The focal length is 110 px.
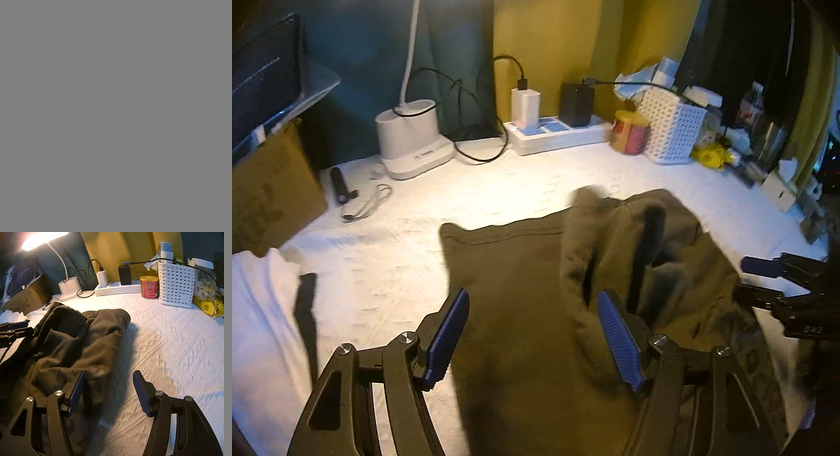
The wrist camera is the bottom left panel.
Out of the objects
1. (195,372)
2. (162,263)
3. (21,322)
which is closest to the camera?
(195,372)

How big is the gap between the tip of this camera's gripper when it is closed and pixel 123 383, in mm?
26

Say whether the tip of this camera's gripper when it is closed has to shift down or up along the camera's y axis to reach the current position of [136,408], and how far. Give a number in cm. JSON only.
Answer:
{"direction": "down", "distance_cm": 4.1}

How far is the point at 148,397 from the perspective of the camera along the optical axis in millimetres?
71

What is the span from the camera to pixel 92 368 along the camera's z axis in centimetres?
12.6

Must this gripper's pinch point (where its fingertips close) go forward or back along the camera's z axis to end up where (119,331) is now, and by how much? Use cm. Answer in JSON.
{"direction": "forward", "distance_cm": 3.9}

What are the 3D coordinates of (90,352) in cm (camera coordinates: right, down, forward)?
(-3.0, 1.2, 15.1)

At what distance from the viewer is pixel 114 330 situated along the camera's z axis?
169 mm

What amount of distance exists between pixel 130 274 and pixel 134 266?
39mm

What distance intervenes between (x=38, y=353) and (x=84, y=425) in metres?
0.148

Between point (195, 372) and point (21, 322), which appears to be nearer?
point (195, 372)

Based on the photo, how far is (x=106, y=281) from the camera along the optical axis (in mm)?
333

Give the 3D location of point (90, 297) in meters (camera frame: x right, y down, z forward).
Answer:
(-0.079, -0.171, 0.357)

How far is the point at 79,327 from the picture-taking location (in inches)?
7.12

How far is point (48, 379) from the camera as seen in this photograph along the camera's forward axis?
0.410 ft

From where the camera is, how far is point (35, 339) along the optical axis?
0.171 m

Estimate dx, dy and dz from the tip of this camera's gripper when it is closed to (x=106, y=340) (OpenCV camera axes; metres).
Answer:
(-0.005, -0.042, 0.024)

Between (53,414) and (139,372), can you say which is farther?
(139,372)

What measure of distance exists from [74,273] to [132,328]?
14.68 inches

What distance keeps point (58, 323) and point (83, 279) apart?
332mm

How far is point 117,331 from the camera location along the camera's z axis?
16.7 centimetres

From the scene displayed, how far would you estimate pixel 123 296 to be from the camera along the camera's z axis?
31.4 cm

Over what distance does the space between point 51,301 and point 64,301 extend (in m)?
0.117

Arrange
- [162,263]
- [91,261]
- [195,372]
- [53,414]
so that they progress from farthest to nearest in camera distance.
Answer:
[91,261], [162,263], [195,372], [53,414]

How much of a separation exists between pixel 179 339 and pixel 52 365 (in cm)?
22.0

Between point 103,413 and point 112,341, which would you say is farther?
point 112,341

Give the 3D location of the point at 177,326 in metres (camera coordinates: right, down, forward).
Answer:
(0.135, -0.037, 0.189)
